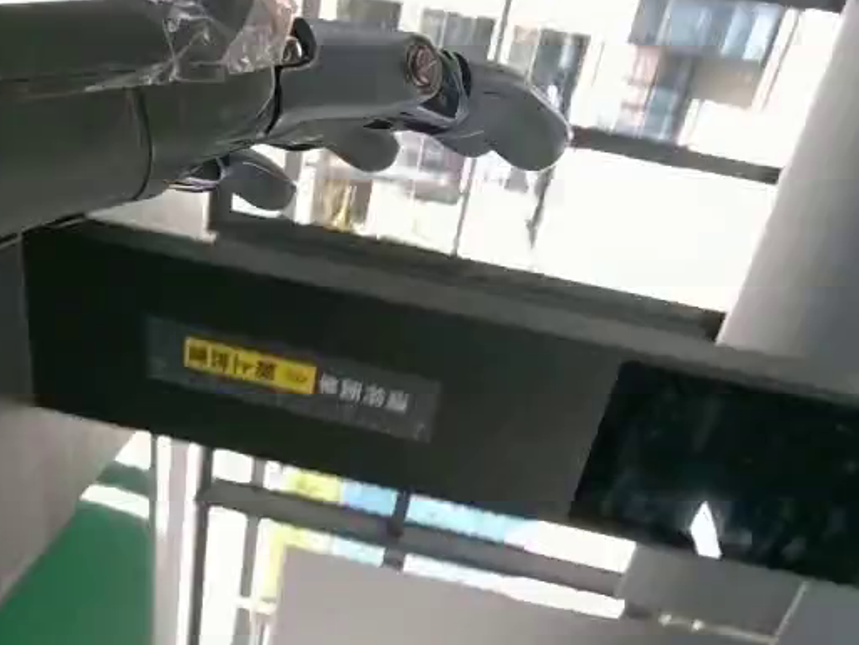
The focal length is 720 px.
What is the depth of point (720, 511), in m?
0.482
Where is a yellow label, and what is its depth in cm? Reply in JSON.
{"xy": [213, 357], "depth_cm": 50.6}
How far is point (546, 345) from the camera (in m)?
0.461
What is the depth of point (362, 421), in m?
0.505
